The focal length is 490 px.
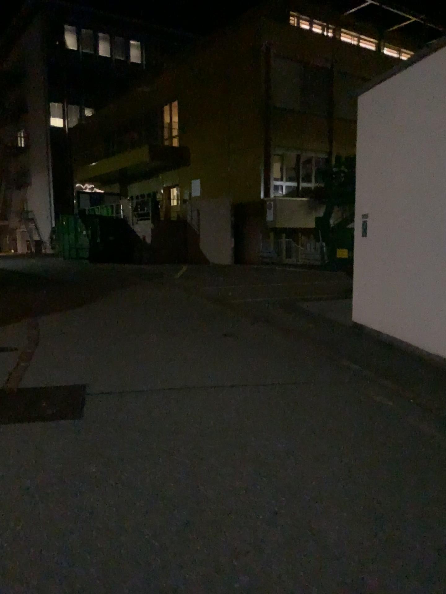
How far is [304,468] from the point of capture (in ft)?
9.92

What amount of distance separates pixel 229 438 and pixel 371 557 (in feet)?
4.44

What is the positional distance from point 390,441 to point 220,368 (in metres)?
1.90

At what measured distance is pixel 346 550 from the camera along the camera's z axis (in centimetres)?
227

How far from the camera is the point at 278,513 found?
2539 millimetres

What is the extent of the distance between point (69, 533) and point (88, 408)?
160 centimetres

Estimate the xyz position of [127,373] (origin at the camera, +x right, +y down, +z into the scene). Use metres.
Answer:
(-0.91, 0.80, 4.72)

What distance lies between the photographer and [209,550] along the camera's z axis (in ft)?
7.36

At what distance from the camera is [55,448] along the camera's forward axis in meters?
3.21

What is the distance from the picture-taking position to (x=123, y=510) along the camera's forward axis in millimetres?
2523

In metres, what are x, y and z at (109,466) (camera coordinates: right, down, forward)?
(-0.68, 1.07, 2.97)

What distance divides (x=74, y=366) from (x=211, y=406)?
5.57 feet

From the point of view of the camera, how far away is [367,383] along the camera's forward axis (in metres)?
4.65

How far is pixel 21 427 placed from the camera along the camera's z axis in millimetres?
3539

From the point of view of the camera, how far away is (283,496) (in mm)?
2695

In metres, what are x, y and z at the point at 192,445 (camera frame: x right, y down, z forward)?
(-0.20, 1.04, 3.29)

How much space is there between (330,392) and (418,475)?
143 centimetres
